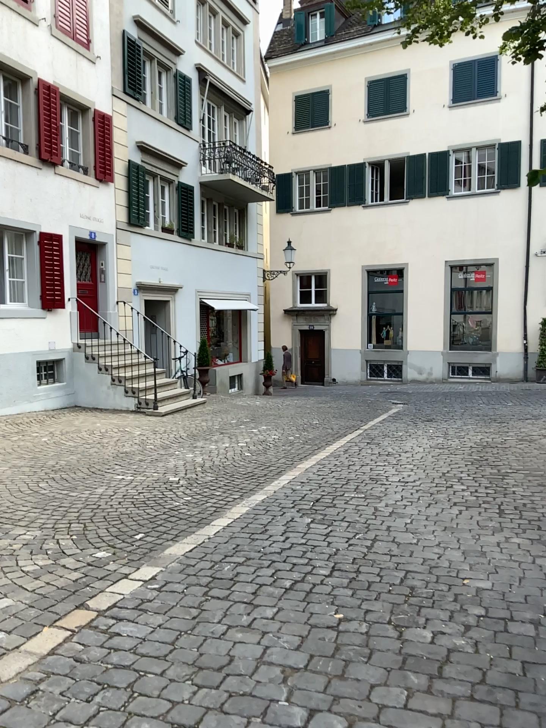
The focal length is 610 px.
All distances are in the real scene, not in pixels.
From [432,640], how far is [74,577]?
1.96 metres

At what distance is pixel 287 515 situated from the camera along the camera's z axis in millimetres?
4586

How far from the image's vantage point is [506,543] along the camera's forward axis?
3.90 m

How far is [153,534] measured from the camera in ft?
13.6

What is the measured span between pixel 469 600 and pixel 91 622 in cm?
187

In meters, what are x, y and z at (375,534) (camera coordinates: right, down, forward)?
(0.69, 1.17, 4.11)

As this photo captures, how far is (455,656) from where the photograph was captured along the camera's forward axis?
8.32 ft

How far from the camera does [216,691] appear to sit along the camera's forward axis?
2.29 metres

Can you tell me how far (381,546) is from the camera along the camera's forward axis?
3.89 metres

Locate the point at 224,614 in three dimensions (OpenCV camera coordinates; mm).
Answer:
(-240, 1226, 2938)

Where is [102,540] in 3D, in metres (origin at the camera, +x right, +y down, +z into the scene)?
(-1.13, 1.18, 3.99)

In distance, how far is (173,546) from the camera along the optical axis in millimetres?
3938

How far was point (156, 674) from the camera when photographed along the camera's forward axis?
2.41 m

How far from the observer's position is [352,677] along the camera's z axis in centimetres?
238
